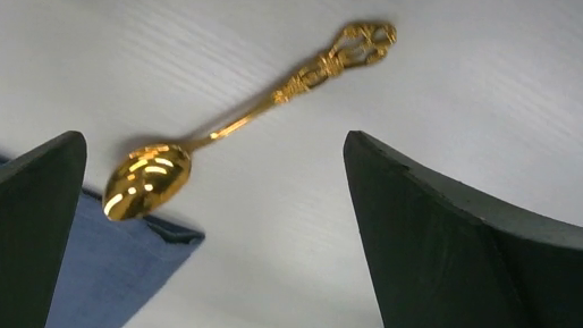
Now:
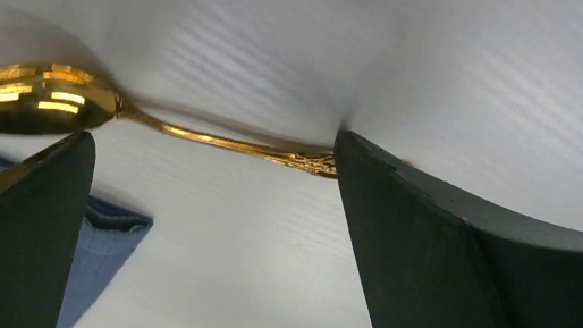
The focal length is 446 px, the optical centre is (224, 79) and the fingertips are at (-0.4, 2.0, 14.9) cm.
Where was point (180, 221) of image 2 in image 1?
[225, 232]
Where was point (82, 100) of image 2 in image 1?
[169, 163]
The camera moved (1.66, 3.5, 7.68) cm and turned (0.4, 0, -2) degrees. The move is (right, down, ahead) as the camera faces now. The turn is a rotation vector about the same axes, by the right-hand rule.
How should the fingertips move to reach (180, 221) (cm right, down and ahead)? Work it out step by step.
Match in image 1: (225, 232)
Lens distortion: small
With the camera's turn undone = (225, 232) rotated by (-0.4, 0, 2) degrees = (220, 235)
Disparity in x = 220 - 180 = 40 px
Pixels from centre = 220 - 224 = -4 px
Depth = (focal length * move right - pixels from centre * move ahead) / disparity = (446 * 1.66 - (-4) * 7.68) / 40 = (740.36 - (-30.72)) / 40 = 771.08 / 40 = 19.3 cm
Right of the camera = (x - centre x) * depth / focal length = (180 - 224) * 19.3 / 446 = -1.9 cm
Down from the camera = (y - centre y) * depth / focal length = (221 - 79) * 19.3 / 446 = 6.1 cm
From the fingertips = (right, down, depth) - fingertips = (-1.9, 6.1, 19.3) - (-0.4, 2.0, 14.9) = (-1.5, 4.1, 4.4) cm
Between the fingers? no
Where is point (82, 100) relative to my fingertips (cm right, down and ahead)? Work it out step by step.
Match in image 1: (169, 163)
Lens distortion: small
With the camera's turn undone = (169, 163) rotated by (-0.4, 0, 2) degrees = (166, 164)
Disparity in x = 166 - 82 = 84 px
Pixels from centre = 166 - 224 = -58 px
Depth = (focal length * move right - pixels from centre * move ahead) / disparity = (446 * 1.66 - (-58) * 7.68) / 84 = (740.36 - (-445.44)) / 84 = 1185.8 / 84 = 14.1 cm
Right of the camera = (x - centre x) * depth / focal length = (82 - 224) * 14.1 / 446 = -4.5 cm
Down from the camera = (y - centre y) * depth / focal length = (100 - 79) * 14.1 / 446 = 0.7 cm
From the fingertips = (right, down, depth) - fingertips = (-4.5, 0.7, 14.1) - (-0.4, 2.0, 14.9) = (-4.1, -1.3, -0.8) cm
Between the fingers? maybe
